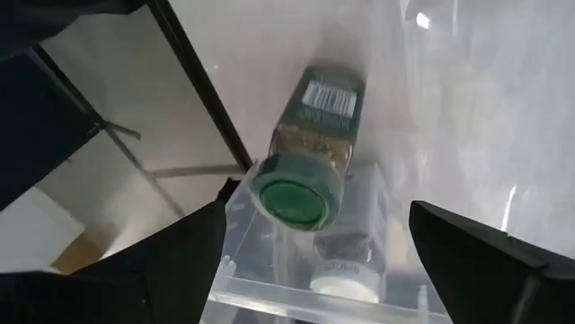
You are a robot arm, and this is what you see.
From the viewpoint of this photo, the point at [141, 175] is 190.1 cm away.
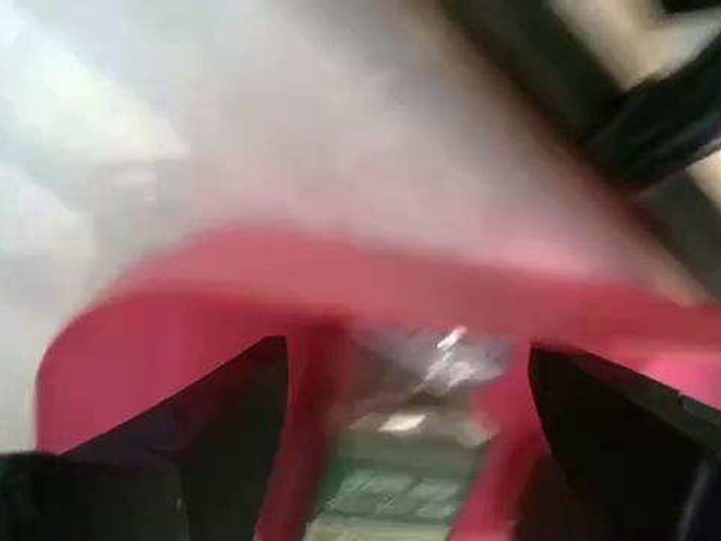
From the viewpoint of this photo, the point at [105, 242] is 13.1 cm away.
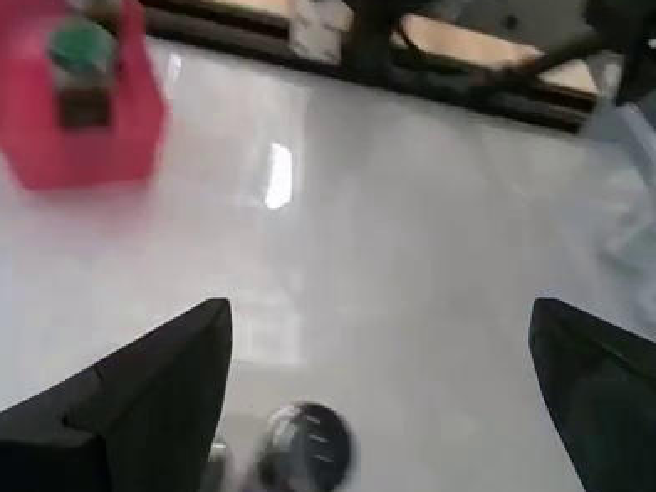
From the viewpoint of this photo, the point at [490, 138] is 63.2 cm away.
